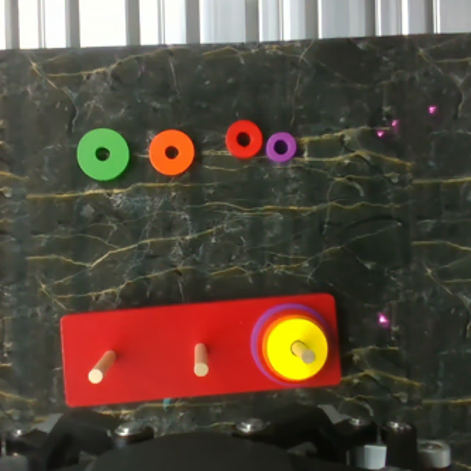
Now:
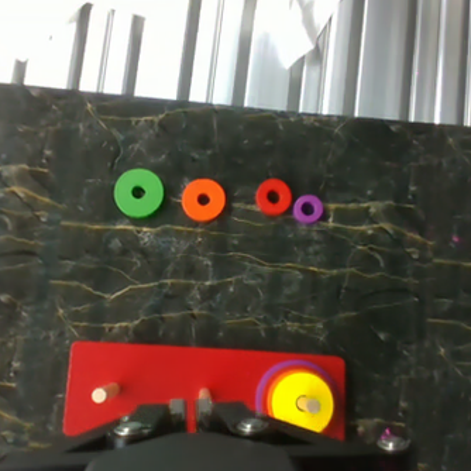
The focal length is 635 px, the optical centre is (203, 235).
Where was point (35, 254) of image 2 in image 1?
[7, 232]
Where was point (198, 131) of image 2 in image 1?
[155, 78]
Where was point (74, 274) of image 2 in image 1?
[50, 247]
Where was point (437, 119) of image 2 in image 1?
[406, 28]
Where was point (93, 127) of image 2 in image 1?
[43, 88]
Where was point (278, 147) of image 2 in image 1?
[242, 83]
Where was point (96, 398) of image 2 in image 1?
[93, 379]
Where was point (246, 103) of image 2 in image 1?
[201, 39]
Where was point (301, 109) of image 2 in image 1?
[261, 37]
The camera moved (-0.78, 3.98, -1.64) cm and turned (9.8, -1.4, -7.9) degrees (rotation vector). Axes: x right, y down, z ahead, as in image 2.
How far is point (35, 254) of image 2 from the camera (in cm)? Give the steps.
Match in image 1: (7, 232)
Lens distortion: small
Without the rotation = (7, 232) rotated by (-9.8, 1.4, 7.9) degrees = (17, 315)
Shift in y = 315 − 254 = 61 px
Pixels from centre = 315 − 235 = 80 px
Depth = (focal length × move down − pixels from centre × move ahead) ÷ shift = (635 × 3.98 − 80 × (-1.64)) ÷ 61 = (2527.3 − (-131.2)) ÷ 61 = 2658.5 ÷ 61 = 43.6 cm
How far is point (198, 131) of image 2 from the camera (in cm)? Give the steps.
Match in image 1: (155, 78)
Lens distortion: small
Without the rotation = (155, 78) rotated by (-9.8, 1.4, 7.9) degrees = (186, 186)
Shift in y = 186 − 131 = 55 px
Pixels from centre = 186 − 235 = -49 px
Depth = (focal length × move down − pixels from centre × move ahead) ÷ shift = (635 × 3.98 − (-49) × (-1.64)) ÷ 55 = (2527.3 − 80.36) ÷ 55 = 2446.94 ÷ 55 = 44.5 cm
